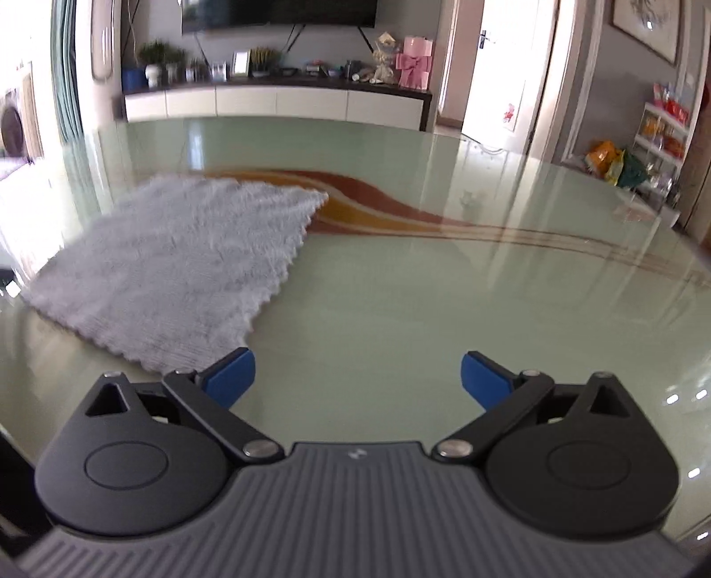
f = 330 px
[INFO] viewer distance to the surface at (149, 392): 3 in.
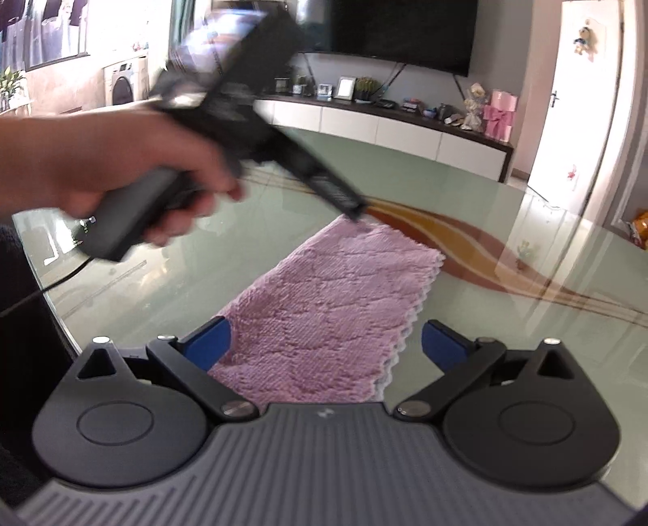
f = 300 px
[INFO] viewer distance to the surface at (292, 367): 6 in.
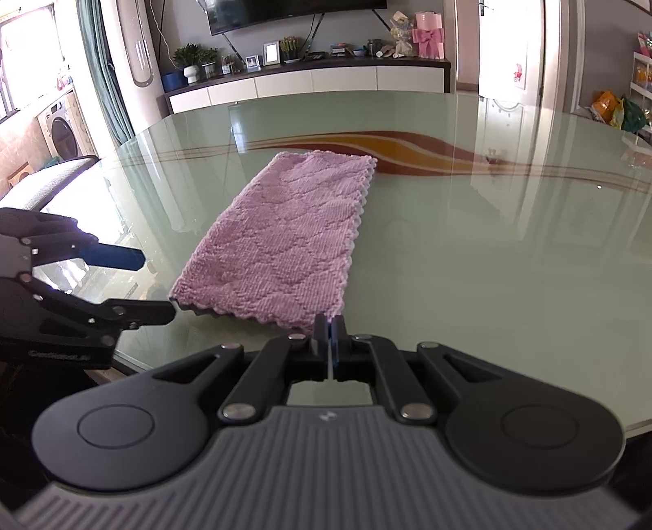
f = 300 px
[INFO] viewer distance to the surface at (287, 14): 58 in.
